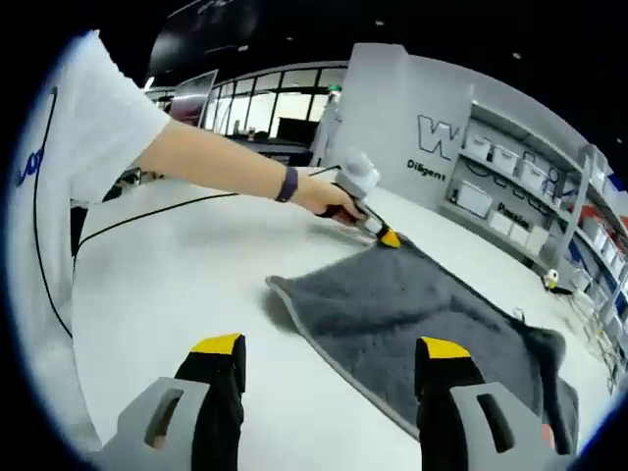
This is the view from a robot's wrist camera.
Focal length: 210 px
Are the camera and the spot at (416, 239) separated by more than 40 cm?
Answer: Yep
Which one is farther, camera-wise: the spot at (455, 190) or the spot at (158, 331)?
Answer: The spot at (455, 190)
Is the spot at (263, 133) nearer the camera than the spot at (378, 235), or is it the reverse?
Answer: The spot at (378, 235)
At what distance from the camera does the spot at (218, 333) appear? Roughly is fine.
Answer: 18 cm
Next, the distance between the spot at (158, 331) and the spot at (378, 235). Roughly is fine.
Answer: 38 cm
